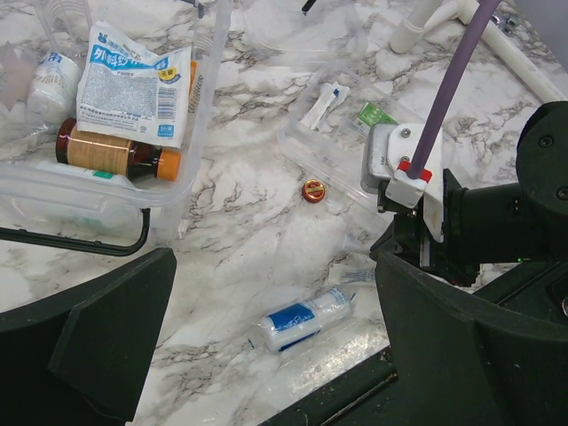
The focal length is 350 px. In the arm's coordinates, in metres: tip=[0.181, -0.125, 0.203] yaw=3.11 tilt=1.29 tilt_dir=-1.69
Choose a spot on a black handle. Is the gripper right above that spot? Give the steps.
Black handle: pixel (20, 235)
Going straight down, the gripper lands at: (220, 316)
Gap right in the image ≈ -0.144 m
Gap up in the image ≈ 0.038 m
Image right, in the arm's axes = (cos(yaw), sin(yaw)) = (cos(3.11), sin(3.11)) = (-1.000, 0.032)
Image up, in the arm's axes = (-sin(yaw), cos(yaw)) = (-0.032, -1.000)
Move = gap right × image right + gap up × image up = -0.144 × (-1.000, 0.032) + 0.038 × (-0.032, -1.000) = (0.143, -0.043) m
Target = tip + move = (0.181, -0.125) + (0.143, -0.043) = (0.324, -0.168) m
Distance to move = √(0.143² + (-0.043)²) = 0.149 m
Lined up (within 0.02 m)? 0.149 ≥ 0.02, so no
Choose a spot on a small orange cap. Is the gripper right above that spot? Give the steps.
Small orange cap: pixel (169, 166)
Going straight down, the gripper lands at: (220, 316)
Gap right in the image ≈ -0.060 m
Gap up in the image ≈ 0.127 m
Image right, in the arm's axes = (cos(yaw), sin(yaw)) = (cos(3.11), sin(3.11)) = (-1.000, 0.032)
Image up, in the arm's axes = (-sin(yaw), cos(yaw)) = (-0.032, -1.000)
Move = gap right × image right + gap up × image up = -0.060 × (-1.000, 0.032) + 0.127 × (-0.032, -1.000) = (0.056, -0.129) m
Target = tip + move = (0.181, -0.125) + (0.056, -0.129) = (0.237, -0.254) m
Distance to move = √(0.056² + (-0.129)²) = 0.141 m
Lined up (within 0.02 m)? 0.141 ≥ 0.02, so no
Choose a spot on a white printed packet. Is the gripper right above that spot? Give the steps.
White printed packet: pixel (133, 93)
Going straight down, the gripper lands at: (220, 316)
Gap right in the image ≈ -0.096 m
Gap up in the image ≈ 0.179 m
Image right, in the arm's axes = (cos(yaw), sin(yaw)) = (cos(3.11), sin(3.11)) = (-1.000, 0.032)
Image up, in the arm's axes = (-sin(yaw), cos(yaw)) = (-0.032, -1.000)
Move = gap right × image right + gap up × image up = -0.096 × (-1.000, 0.032) + 0.179 × (-0.032, -1.000) = (0.090, -0.182) m
Target = tip + move = (0.181, -0.125) + (0.090, -0.182) = (0.271, -0.307) m
Distance to move = √(0.090² + (-0.182)²) = 0.203 m
Lined up (within 0.02 m)? 0.203 ≥ 0.02, so no
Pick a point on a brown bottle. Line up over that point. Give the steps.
Brown bottle: pixel (119, 155)
Going straight down, the gripper lands at: (220, 316)
Gap right in the image ≈ -0.101 m
Gap up in the image ≈ 0.126 m
Image right, in the arm's axes = (cos(yaw), sin(yaw)) = (cos(3.11), sin(3.11)) = (-1.000, 0.032)
Image up, in the arm's axes = (-sin(yaw), cos(yaw)) = (-0.032, -1.000)
Move = gap right × image right + gap up × image up = -0.101 × (-1.000, 0.032) + 0.126 × (-0.032, -1.000) = (0.097, -0.129) m
Target = tip + move = (0.181, -0.125) + (0.097, -0.129) = (0.278, -0.254) m
Distance to move = √(0.097² + (-0.129)²) = 0.161 m
Lined up before moving (within 0.02 m)? 0.161 ≥ 0.02, so no
